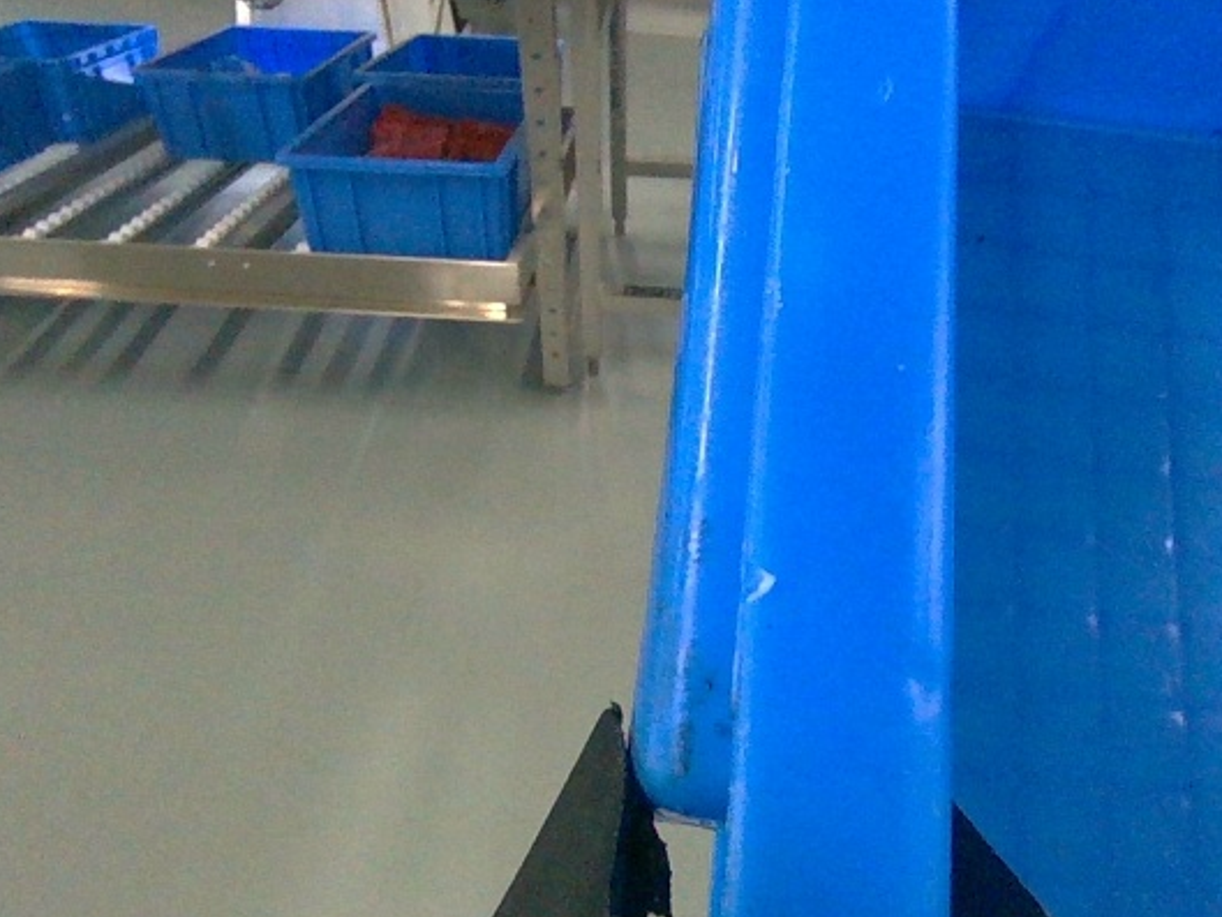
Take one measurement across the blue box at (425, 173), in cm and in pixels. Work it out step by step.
Physical size ≈ 35.0 cm
Edge pixels: (289, 167), (527, 178)
Size in pixels = sqrt((527 - 289)^2 + (178 - 167)^2) = 238 px
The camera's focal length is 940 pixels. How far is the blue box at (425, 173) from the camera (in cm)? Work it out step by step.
Depth = focal length * physical size / size in pixels = 940 * 35.0 / 238 = 138.2 cm
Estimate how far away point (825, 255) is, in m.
0.07
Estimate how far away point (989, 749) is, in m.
0.23
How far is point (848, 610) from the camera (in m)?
0.07
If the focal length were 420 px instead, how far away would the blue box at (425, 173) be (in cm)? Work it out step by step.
Depth = focal length * physical size / size in pixels = 420 * 35.0 / 238 = 61.8 cm
